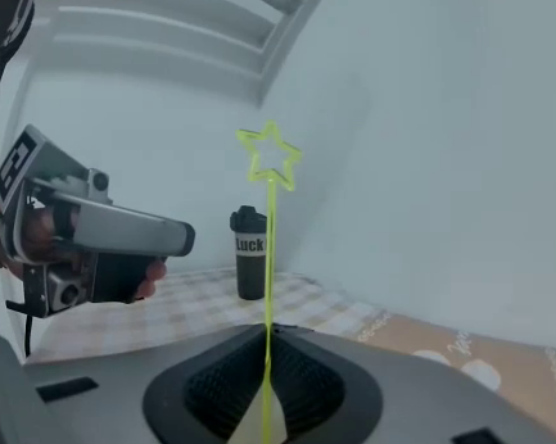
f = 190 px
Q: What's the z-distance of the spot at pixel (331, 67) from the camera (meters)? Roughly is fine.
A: That's 0.50 meters.
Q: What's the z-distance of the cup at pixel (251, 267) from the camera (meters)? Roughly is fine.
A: That's 0.43 meters.
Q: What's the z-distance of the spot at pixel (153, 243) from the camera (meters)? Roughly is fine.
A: That's 0.11 meters.
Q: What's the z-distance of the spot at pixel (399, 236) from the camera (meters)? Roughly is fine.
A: That's 0.37 meters.
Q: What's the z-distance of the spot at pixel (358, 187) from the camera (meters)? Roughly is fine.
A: That's 0.45 meters.
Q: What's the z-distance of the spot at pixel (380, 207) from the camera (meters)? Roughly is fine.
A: That's 0.41 meters.
